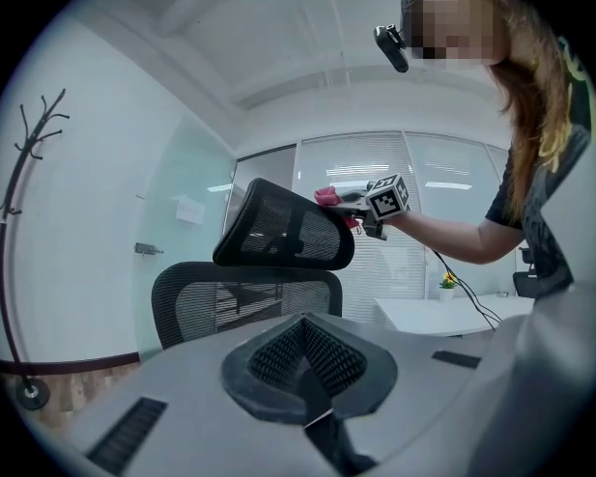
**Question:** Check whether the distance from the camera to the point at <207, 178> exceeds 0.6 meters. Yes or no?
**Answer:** yes

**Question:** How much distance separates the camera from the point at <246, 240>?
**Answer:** approximately 0.22 meters

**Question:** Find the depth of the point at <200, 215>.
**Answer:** approximately 1.35 meters

